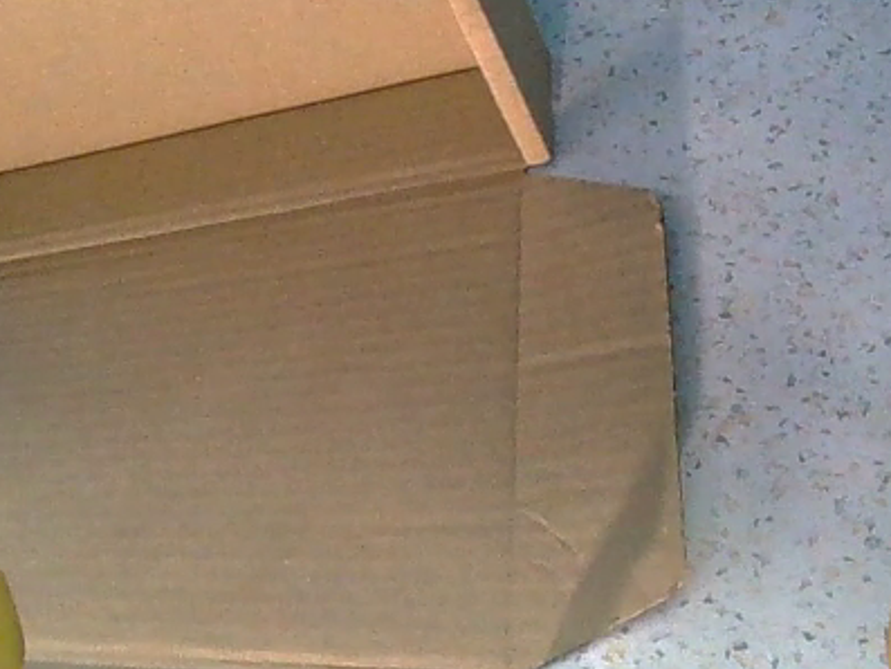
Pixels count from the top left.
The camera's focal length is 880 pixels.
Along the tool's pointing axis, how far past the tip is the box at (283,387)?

7.1 in

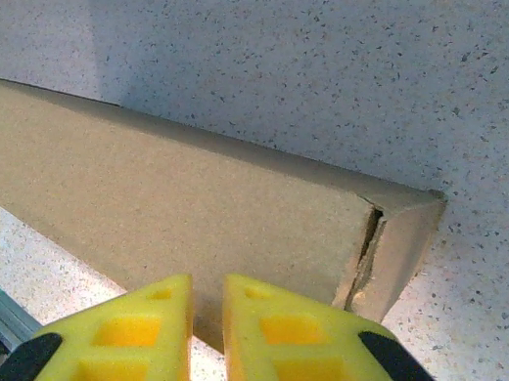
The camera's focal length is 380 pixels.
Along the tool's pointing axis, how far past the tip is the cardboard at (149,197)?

1.5 in

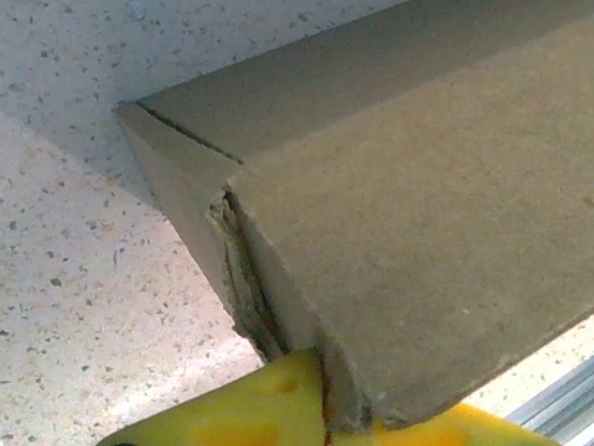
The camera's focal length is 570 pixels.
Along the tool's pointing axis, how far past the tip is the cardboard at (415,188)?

0.8 in

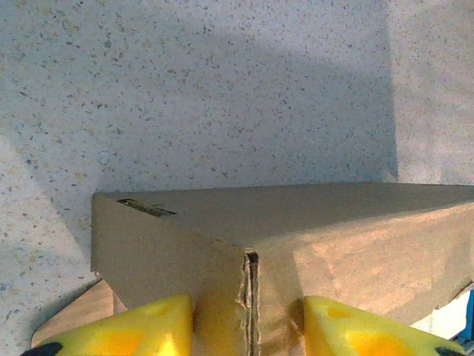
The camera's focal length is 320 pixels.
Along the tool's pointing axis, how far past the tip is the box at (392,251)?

1.3 in

